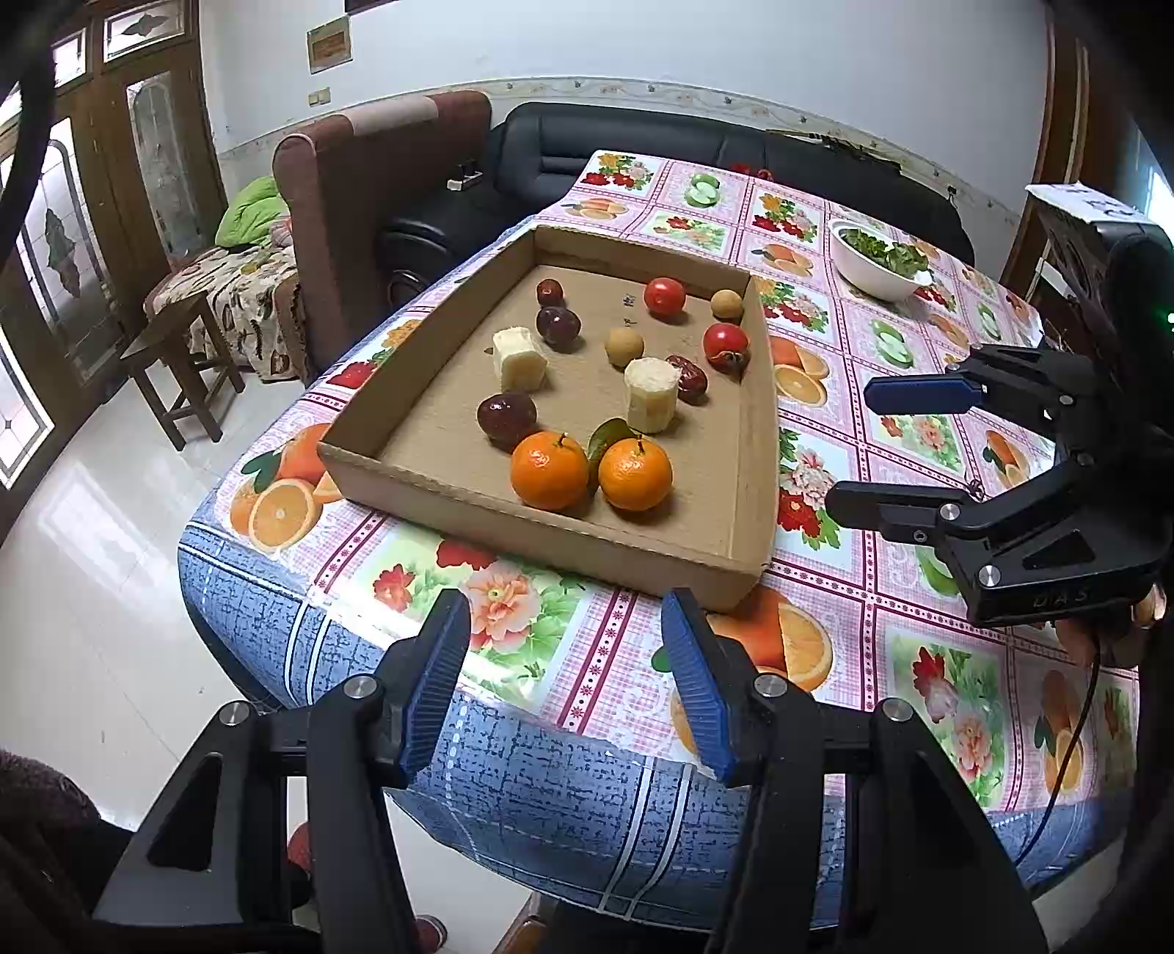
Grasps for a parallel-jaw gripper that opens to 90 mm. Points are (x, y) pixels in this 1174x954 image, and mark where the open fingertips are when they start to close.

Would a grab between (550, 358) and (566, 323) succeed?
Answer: Yes

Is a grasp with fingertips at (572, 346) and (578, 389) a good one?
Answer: No

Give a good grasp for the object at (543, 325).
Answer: [[509, 334], [607, 342]]

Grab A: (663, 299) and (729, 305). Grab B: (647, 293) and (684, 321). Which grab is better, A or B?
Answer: B

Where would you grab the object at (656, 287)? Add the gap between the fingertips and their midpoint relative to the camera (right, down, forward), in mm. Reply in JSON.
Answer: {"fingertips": [[625, 305], [700, 310]], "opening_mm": 61, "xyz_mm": [78, -137, 331]}

